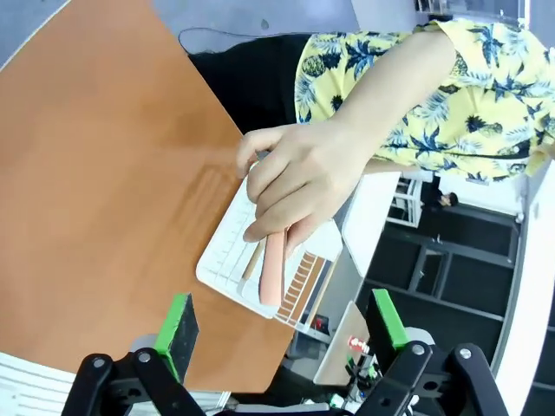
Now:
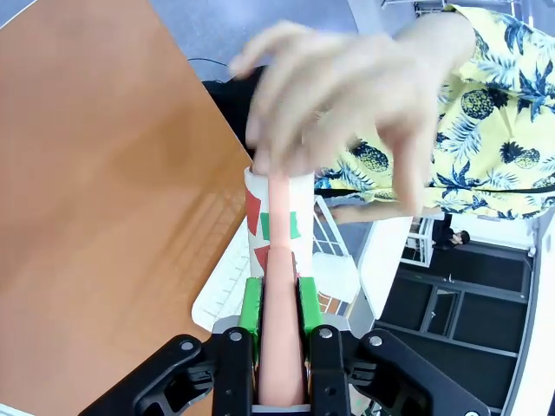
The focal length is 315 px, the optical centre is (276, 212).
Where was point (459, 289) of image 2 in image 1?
[447, 250]
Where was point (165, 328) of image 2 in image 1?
[172, 288]
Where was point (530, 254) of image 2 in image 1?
[518, 220]
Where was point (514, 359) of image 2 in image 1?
[500, 323]
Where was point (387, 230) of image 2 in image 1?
[371, 193]
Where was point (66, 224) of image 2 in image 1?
[93, 204]
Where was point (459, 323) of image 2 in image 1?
[447, 284]
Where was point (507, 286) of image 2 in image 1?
[495, 250]
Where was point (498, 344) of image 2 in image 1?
[485, 307]
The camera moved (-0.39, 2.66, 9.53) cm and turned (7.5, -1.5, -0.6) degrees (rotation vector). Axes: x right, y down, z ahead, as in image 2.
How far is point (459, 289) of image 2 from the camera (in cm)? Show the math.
Same point in image 1: (447, 250)
Lens distortion: too large to triangulate
Depth by eye ≈ 456.2 cm
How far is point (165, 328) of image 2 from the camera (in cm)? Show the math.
Same point in image 1: (172, 288)
Lens distortion: too large to triangulate
Depth by eye ≈ 49.0 cm
